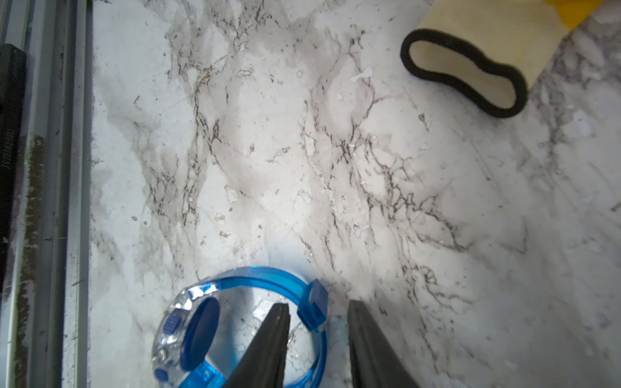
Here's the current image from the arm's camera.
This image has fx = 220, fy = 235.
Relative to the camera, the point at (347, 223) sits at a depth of 12.5 cm.
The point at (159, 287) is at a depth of 13.3 cm.
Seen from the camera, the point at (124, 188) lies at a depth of 15.3 cm.
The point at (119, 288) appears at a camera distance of 13.6 cm.
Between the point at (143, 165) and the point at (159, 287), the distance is 8.0 cm.
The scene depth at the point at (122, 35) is 18.9 cm.
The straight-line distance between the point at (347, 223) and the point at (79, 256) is 20.3 cm.
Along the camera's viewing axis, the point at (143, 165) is 15.5 cm out.
